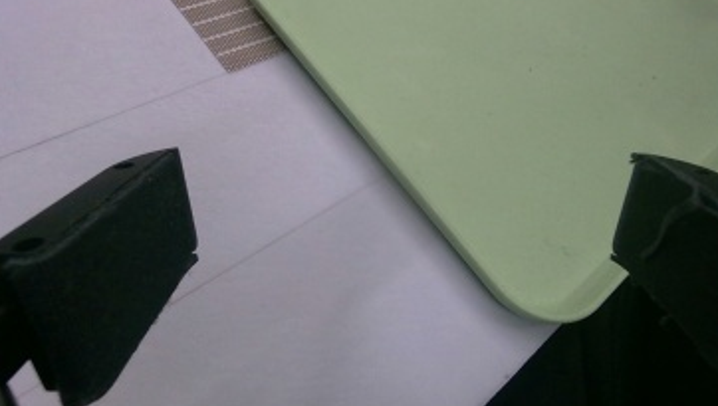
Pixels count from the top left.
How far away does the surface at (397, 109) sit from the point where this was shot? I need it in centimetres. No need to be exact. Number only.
23

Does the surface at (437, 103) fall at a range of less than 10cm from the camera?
No.

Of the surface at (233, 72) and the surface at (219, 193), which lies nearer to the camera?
surface at (219, 193)

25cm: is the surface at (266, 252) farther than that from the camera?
No.

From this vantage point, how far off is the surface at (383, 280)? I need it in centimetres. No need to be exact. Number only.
19

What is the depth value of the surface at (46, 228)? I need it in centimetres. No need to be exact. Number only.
6

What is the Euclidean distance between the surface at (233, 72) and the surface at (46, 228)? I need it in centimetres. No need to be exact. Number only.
18

